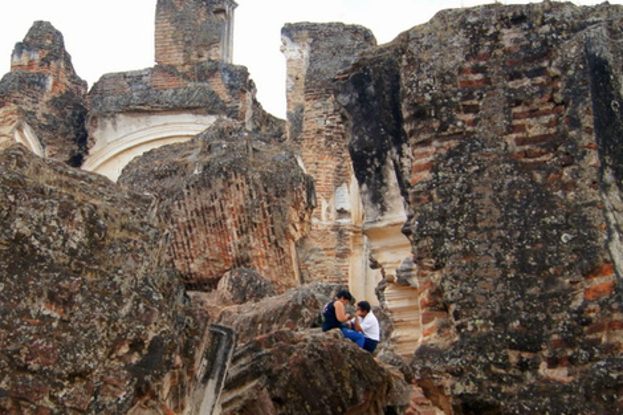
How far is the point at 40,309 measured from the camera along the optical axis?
4377mm

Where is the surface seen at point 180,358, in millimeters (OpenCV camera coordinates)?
(-648, 749, 4689)

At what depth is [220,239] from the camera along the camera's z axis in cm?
1228

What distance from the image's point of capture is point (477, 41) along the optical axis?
5353mm

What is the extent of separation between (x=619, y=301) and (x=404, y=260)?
4.05 m

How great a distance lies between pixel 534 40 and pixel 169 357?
2.56m

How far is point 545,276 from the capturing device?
4.75 meters

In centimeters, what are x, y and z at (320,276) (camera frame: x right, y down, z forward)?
(13, 107, 1488)

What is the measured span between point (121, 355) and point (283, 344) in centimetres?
284

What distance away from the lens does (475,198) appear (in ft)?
16.6

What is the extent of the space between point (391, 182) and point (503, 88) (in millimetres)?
2740

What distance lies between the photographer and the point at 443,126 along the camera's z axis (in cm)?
529

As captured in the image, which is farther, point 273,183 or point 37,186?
point 273,183

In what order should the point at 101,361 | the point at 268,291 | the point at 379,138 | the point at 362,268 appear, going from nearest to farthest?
the point at 101,361 < the point at 379,138 < the point at 268,291 < the point at 362,268

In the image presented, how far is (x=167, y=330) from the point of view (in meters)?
4.65

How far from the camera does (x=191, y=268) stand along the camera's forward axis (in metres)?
12.4

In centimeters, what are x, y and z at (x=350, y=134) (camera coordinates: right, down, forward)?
(31, -58, 774)

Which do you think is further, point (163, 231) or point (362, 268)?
point (362, 268)

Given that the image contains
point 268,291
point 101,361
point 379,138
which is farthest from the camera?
point 268,291

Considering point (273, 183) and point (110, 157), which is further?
point (110, 157)

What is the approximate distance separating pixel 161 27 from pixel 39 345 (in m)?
15.3

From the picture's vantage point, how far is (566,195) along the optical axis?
15.9ft

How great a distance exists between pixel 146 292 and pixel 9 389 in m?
0.82
